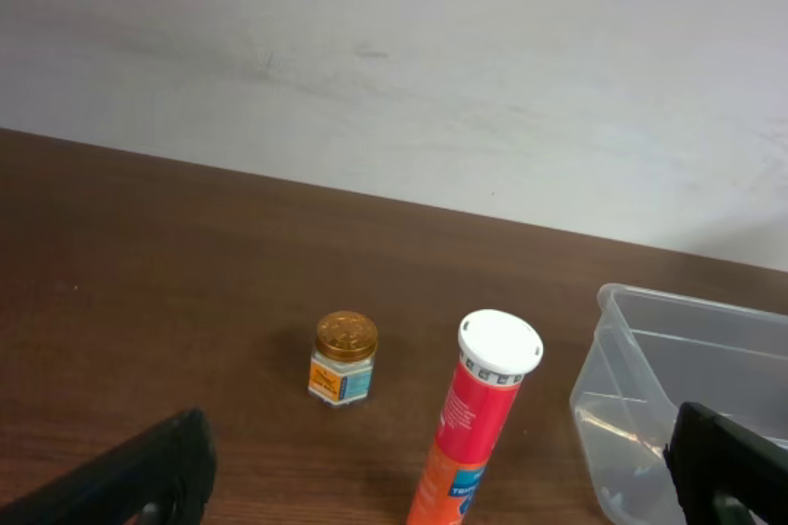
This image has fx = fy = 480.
Am I, at my fingertips, closer than 400 mm to the small gold-lidded jar? Return a boolean.
Answer: True
Should the hand be moved left or right to match up with the white cap? Tell me briefly.
Answer: My answer: right.
camera to the white cap distance pls
Measure in mm. Answer in a sentence.
Answer: It's roughly 181 mm from the lens.
